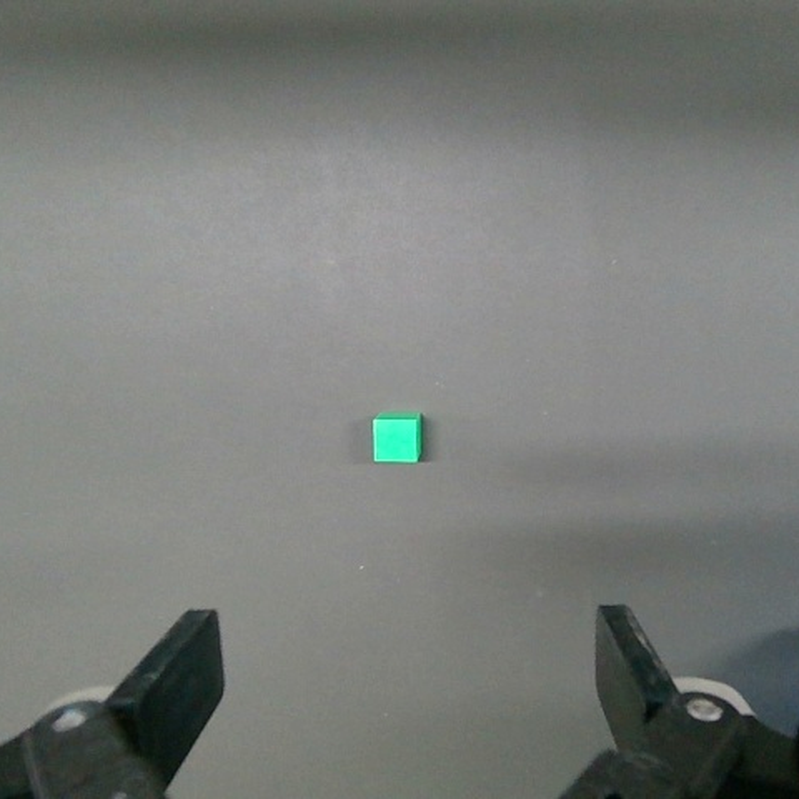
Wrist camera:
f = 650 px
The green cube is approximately 4 cm in width.
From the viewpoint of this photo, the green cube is 53 cm away.
